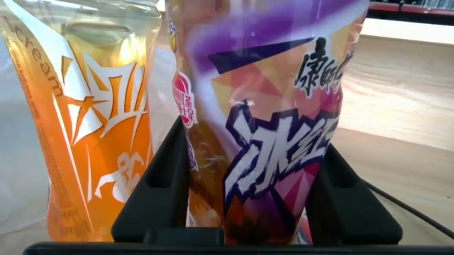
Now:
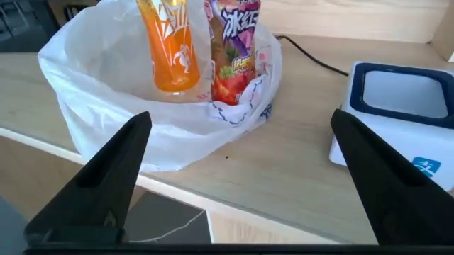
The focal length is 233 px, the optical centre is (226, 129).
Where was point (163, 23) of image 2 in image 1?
[74, 105]
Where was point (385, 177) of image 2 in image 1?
on the gripper
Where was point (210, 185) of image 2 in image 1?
out of view
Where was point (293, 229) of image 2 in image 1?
out of view
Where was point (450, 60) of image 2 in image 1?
out of view
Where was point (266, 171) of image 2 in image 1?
out of view
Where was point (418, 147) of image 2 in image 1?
out of view
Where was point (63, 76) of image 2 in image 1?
out of view
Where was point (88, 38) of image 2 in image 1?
out of view
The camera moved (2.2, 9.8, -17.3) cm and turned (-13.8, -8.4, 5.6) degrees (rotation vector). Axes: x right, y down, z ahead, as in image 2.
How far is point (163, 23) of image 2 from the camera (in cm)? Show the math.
In image 1: (74, 105)
Lens distortion: small
Corrected for the turn = (74, 105) rotated by (13.8, 8.4, -5.6) degrees = (109, 63)
Disparity in x = 109 - 163 = -54 px
Pixels from centre = 109 - 226 = -117 px
Depth = (focal length · move right - pixels from centre · move ahead) / disparity = (233 · 2.2 - (-117) · (-17.3)) / (-54) = (512.6 - 2024.1) / (-54) = -1511.5 / (-54) = 28.0 cm
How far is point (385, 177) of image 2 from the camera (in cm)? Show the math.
In image 1: it moves with the camera, so can't triangulate
Depth by eye ≈ 8.4 cm
